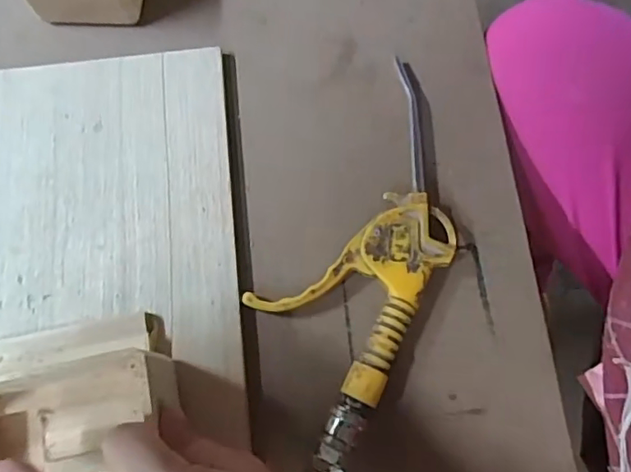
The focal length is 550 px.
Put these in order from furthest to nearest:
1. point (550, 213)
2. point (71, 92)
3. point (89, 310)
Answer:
point (550, 213) > point (71, 92) > point (89, 310)

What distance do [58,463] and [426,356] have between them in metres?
0.206

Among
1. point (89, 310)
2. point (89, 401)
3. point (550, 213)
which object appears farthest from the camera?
point (550, 213)

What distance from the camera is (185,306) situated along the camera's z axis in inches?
12.84

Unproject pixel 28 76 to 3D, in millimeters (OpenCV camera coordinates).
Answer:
(-190, -106, 372)

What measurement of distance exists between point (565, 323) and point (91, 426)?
0.526 metres

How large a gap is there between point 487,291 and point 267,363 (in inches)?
5.45

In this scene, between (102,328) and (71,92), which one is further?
(71,92)

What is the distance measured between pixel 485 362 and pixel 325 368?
93 millimetres

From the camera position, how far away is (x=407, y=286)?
1.029ft

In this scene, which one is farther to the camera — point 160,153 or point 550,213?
point 550,213

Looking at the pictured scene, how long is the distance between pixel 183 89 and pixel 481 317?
233 millimetres

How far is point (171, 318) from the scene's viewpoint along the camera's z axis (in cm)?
32.4

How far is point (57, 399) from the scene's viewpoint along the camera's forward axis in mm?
296

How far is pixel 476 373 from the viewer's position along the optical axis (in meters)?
0.318

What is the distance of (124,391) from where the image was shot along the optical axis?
29.7cm

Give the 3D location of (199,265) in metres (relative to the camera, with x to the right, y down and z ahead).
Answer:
(-0.069, 0.018, 0.332)

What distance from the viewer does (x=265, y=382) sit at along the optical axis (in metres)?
0.321

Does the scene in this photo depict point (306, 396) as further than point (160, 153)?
No

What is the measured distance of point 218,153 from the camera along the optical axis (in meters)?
0.350

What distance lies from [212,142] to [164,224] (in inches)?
2.35

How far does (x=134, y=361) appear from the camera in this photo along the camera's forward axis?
26.6cm

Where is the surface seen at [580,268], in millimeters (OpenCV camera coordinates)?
(204, 25, 422)
